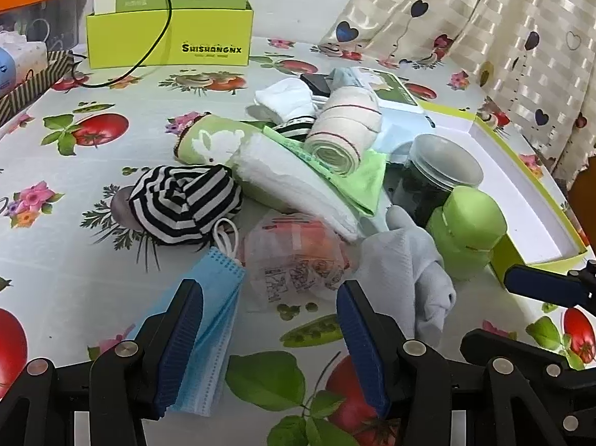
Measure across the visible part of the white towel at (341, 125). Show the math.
Physical span ~ 4.6 cm
Edge pixels: (320, 114), (373, 143)
Span in the image = sqrt((373 - 320)**2 + (143 - 114)**2) = 60 px
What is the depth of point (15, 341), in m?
0.138
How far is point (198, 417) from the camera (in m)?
0.134
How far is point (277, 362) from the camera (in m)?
0.162
